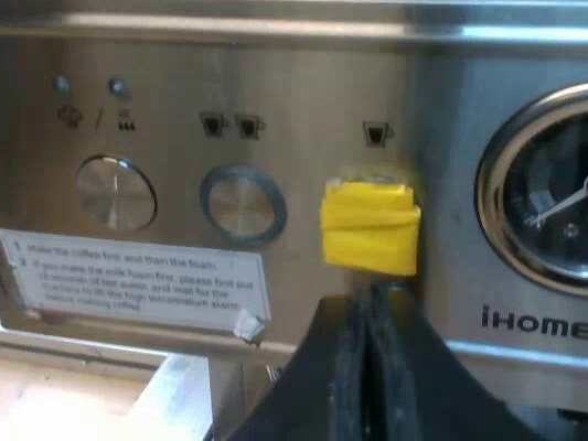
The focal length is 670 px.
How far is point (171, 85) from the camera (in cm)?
13.7
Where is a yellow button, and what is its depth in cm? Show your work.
Pixel: (371, 226)
Opposite edges: (320, 226), (419, 231)
Apparent size = √((419 − 320)² + (231 − 226)²) = 99 px
Actual size ≈ 2.1 cm
Distance from the camera = focal length × actual size ÷ apparent size = 670 × 2.1 ÷ 99 = 14.2 cm
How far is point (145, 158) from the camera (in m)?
0.148
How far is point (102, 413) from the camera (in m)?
0.457
